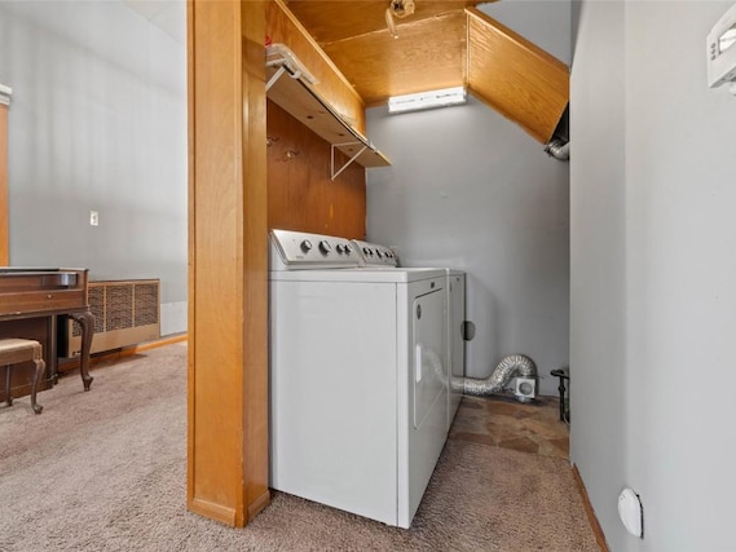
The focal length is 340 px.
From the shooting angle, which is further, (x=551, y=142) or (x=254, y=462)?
(x=551, y=142)

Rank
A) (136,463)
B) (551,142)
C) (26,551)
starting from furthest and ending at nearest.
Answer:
(551,142) > (136,463) > (26,551)

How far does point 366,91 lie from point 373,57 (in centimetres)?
47

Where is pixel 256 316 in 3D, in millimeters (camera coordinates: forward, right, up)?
(1289, -421, -152)

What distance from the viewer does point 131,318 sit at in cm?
331

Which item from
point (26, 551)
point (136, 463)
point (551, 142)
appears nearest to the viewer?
point (26, 551)

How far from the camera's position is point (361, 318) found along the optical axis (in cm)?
124

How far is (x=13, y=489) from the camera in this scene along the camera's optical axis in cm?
139

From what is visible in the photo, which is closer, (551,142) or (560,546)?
(560,546)

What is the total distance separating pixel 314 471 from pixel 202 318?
727mm

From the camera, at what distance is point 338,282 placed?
4.19 ft

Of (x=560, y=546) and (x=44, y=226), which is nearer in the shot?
(x=560, y=546)

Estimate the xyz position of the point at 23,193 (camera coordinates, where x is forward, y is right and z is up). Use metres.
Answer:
(2.69, -2.72, 0.65)

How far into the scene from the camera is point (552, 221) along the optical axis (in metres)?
2.61

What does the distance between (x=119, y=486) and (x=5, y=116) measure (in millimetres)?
2927

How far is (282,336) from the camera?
1374mm

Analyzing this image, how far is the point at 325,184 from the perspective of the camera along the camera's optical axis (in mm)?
2343

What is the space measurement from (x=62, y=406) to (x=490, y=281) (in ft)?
10.3

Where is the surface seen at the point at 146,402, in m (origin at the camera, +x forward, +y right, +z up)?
(2.31, -1.50, -0.86)

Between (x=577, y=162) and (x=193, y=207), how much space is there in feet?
5.19

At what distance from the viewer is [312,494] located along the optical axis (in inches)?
52.3

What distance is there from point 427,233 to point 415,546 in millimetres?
2229

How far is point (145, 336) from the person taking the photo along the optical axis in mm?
3464
